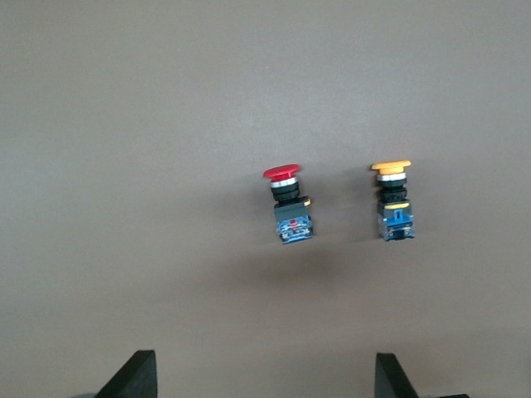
Operator: How much should the claw move across and up or down to aim at the red-capped button (cm)?
Robot: 0.1 centimeters to the right; 8.9 centimeters up
Operator: From the camera, how far is the red-capped button (cm)?
Robot: approximately 37.2 centimeters
